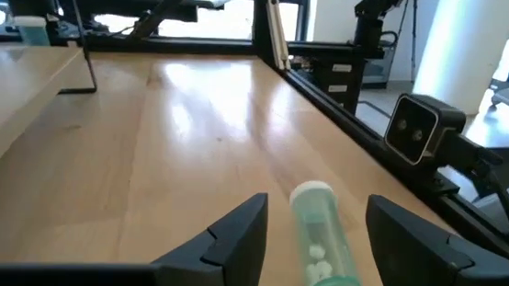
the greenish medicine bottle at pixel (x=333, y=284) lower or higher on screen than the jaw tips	lower
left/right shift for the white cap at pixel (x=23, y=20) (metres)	left: 0.31
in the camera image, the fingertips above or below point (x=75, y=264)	above
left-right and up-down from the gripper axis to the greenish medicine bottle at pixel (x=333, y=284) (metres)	right: 0.01 and down: 0.04
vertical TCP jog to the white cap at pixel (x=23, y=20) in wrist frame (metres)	up: 0.09
